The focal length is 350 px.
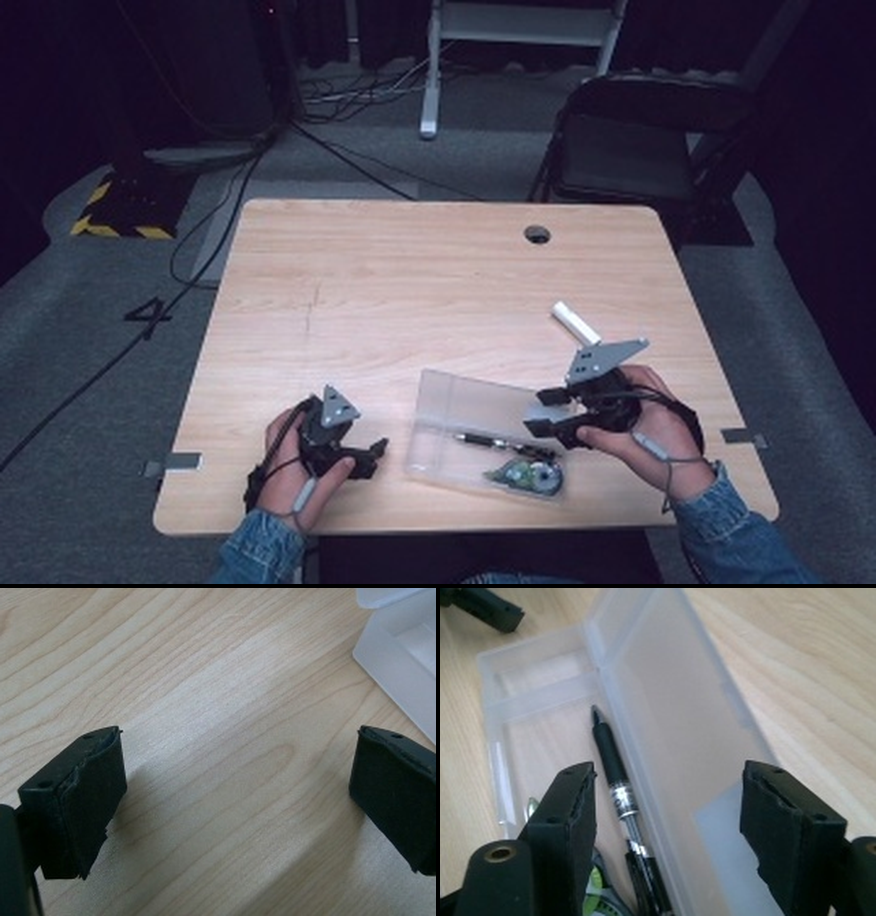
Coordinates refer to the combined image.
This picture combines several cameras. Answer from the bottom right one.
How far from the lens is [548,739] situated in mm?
209

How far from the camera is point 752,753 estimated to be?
0.657ft

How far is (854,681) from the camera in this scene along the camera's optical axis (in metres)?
0.219

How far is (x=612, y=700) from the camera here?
0.220m

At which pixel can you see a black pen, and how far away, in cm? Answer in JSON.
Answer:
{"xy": [623, 804], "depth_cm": 18.0}

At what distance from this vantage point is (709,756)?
0.657ft

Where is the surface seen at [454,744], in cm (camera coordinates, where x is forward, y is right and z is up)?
(21.0, -12.7, 0.5)

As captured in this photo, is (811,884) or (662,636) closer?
(811,884)

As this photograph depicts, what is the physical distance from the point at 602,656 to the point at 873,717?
6.62 inches

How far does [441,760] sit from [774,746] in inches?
7.78

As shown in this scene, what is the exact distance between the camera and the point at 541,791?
19.4 centimetres

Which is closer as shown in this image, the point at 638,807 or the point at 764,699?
the point at 638,807

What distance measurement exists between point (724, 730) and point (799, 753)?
1.67 inches

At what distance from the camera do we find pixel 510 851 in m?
0.066

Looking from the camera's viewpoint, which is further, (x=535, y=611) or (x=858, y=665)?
(x=535, y=611)

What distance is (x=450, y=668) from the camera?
0.780 feet

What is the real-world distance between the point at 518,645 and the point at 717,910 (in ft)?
0.674

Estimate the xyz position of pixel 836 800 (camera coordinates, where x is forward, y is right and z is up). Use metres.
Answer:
(0.186, 0.092, -0.025)
